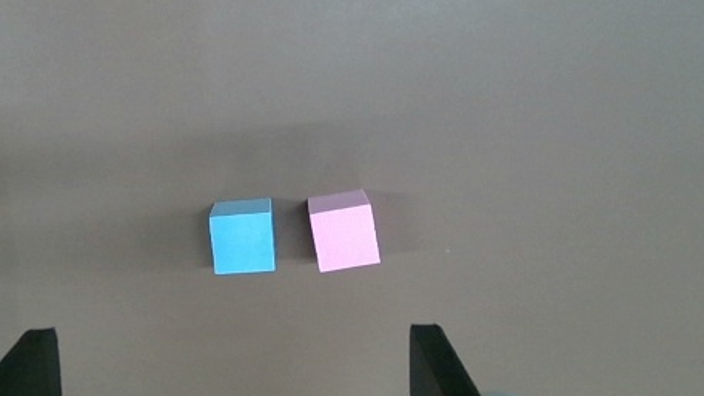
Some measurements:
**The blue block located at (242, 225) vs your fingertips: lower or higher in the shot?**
higher

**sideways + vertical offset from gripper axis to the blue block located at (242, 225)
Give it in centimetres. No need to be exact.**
left 2cm and down 9cm

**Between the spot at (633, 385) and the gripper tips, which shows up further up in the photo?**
the gripper tips

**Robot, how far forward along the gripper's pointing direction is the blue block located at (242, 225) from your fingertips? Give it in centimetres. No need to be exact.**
approximately 42cm

